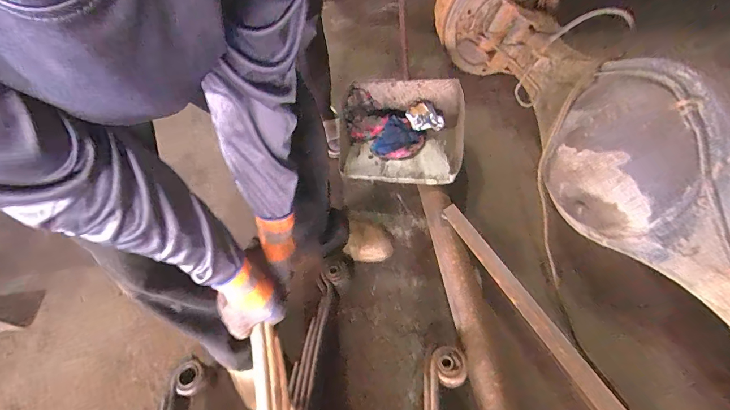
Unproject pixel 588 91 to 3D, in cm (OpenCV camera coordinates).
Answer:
(47.1, -24.0, 76.4)

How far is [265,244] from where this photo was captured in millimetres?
548

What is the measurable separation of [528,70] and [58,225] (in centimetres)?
101.4

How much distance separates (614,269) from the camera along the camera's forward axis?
947 millimetres

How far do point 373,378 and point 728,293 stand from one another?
2.103ft

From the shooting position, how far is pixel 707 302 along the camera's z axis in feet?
2.060

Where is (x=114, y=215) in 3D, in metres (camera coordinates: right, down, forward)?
(-0.213, 0.009, 0.302)

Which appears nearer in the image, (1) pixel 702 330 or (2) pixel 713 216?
(2) pixel 713 216

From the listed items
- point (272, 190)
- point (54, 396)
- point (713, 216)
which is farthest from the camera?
point (54, 396)

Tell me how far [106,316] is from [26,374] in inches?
7.87

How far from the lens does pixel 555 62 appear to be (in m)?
0.839

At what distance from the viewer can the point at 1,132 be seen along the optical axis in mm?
212

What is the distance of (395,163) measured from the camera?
0.987m

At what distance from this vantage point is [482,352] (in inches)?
27.97

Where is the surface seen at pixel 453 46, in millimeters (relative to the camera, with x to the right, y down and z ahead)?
(271, -489, 1102)

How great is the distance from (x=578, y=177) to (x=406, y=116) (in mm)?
498

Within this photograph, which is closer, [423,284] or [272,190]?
[272,190]

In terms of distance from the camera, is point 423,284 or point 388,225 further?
point 388,225

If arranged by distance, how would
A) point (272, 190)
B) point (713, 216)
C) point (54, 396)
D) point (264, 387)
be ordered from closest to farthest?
point (272, 190)
point (264, 387)
point (713, 216)
point (54, 396)

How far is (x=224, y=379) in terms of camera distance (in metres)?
0.787

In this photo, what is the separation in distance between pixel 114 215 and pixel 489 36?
1047 mm

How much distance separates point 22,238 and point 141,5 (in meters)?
1.362

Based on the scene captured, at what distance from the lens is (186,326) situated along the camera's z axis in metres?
0.638
